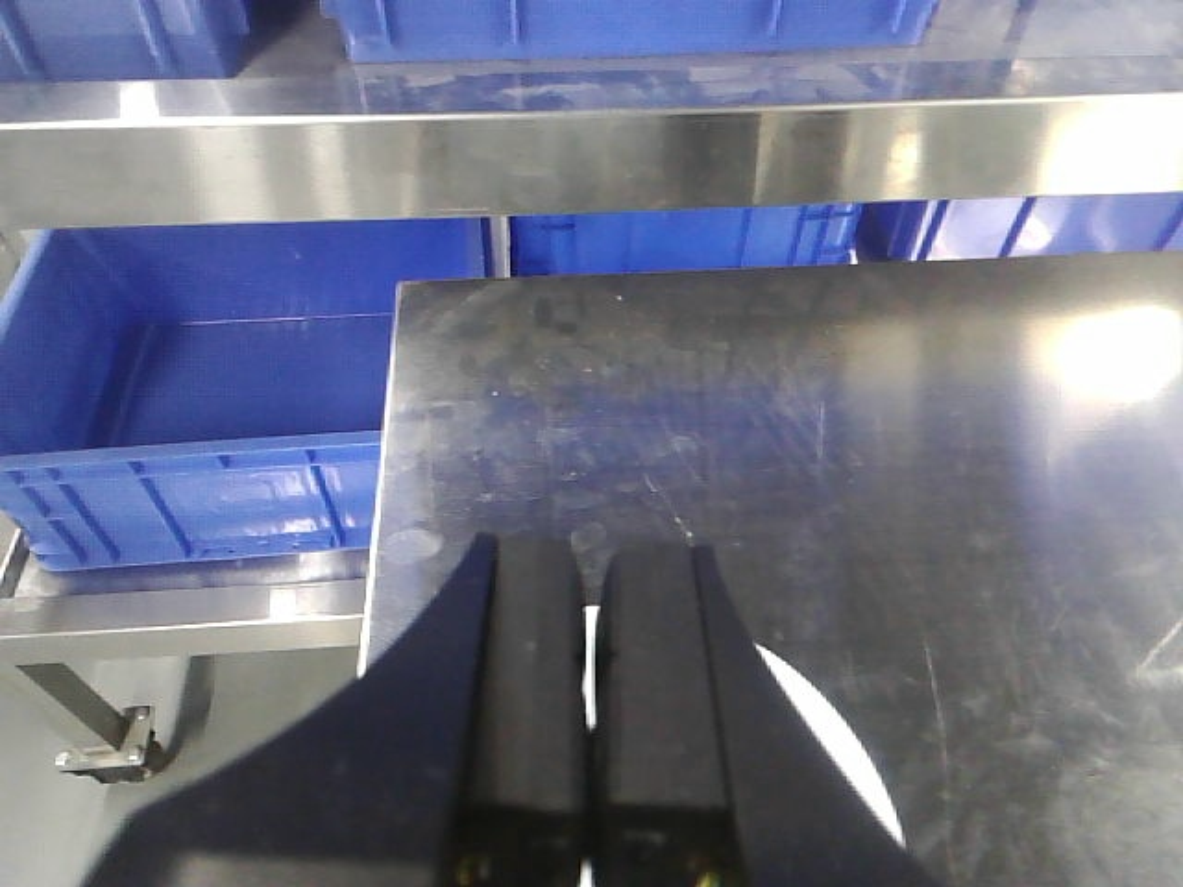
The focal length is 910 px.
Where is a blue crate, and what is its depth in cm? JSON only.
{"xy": [383, 28], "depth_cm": 46.5}
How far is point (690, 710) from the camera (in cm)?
8.5
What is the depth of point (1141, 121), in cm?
46.2
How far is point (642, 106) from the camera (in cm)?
43.7
